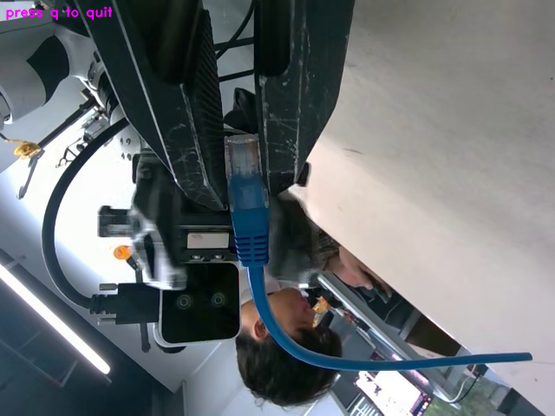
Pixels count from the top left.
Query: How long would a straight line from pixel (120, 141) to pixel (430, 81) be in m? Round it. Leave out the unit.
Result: 0.22
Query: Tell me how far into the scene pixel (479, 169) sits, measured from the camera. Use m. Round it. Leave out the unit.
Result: 0.22
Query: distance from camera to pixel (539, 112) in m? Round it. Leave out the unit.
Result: 0.16
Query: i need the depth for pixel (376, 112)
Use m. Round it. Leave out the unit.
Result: 0.25
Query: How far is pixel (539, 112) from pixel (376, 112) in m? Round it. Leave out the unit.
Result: 0.11
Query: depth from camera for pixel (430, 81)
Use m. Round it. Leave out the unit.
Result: 0.19
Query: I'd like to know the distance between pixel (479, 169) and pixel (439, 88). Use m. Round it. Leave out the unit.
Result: 0.06
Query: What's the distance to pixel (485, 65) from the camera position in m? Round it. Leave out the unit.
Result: 0.16
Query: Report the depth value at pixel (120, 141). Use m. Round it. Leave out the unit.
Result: 0.27
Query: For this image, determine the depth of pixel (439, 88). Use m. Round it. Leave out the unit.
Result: 0.19
